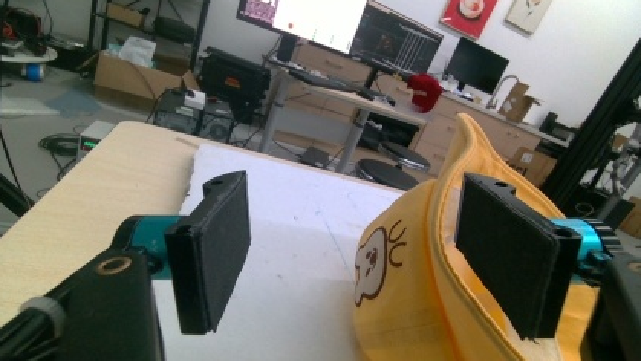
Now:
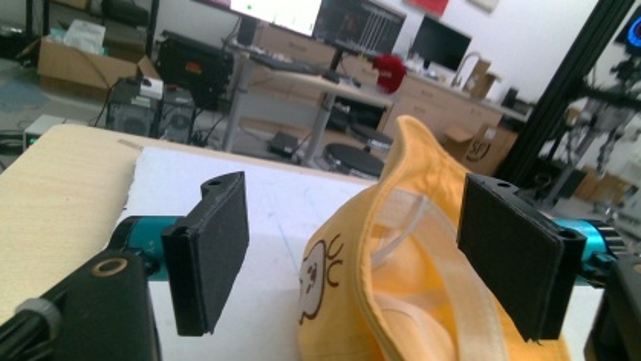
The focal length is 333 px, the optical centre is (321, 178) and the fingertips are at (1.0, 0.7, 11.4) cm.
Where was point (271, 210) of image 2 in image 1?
[318, 208]
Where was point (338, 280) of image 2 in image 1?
[402, 260]
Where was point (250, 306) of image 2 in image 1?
[303, 290]
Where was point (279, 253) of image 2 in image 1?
[328, 247]
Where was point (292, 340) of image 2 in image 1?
[346, 324]
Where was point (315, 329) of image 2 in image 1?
[377, 308]
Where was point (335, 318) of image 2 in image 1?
[400, 295]
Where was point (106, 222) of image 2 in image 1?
[170, 207]
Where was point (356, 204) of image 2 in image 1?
[416, 195]
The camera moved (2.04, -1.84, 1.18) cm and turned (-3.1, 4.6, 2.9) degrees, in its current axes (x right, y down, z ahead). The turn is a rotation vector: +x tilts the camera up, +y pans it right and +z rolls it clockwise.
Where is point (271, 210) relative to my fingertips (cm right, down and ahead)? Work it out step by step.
In image 1: (318, 208)
Lens distortion: small
Without the rotation = (318, 208) rotated by (3.1, -4.6, -2.9) degrees = (292, 191)
Shift in x = 292 - 271 = 21 px
Pixels from centre = 292 - 321 = -29 px
Depth = (focal length * move right - pixels from centre * move ahead) / shift = (333 * 2.04 - (-29) * 1.18) / 21 = (679.32 - (-34.22)) / 21 = 713.54 / 21 = 34.0 cm
Right of the camera = (x - centre x) * depth / focal length = (271 - 321) * 34.0 / 333 = -5.1 cm
Down from the camera = (y - centre y) * depth / focal length = (210 - 178) * 34.0 / 333 = 3.3 cm
From the fingertips = (right, down, depth) - fingertips = (-5.1, 3.3, 34.0) - (1.0, 0.7, 11.4) = (-6.1, 2.6, 22.6) cm
Is that point where the fingertips would close? no
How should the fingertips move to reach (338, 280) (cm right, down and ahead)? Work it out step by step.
In image 1: (402, 260)
Lens distortion: small
Without the rotation = (402, 260) rotated by (3.1, -4.6, -2.9) degrees = (377, 237)
Shift in y = 237 - 280 = -43 px
Pixels from centre = 237 - 178 = 59 px
Depth = (focal length * move down - pixels from centre * move ahead) / shift = (333 * (-1.84) - 59 * 1.18) / (-43) = (-612.72 - 69.62) / (-43) = -682.34 / (-43) = 15.9 cm
Right of the camera = (x - centre x) * depth / focal length = (338 - 321) * 15.9 / 333 = 0.8 cm
Down from the camera = (y - centre y) * depth / focal length = (280 - 178) * 15.9 / 333 = 4.9 cm
From the fingertips = (right, down, depth) - fingertips = (0.8, 4.9, 15.9) - (1.0, 0.7, 11.4) = (-0.2, 4.2, 4.5) cm
Is that point where the fingertips would close? no
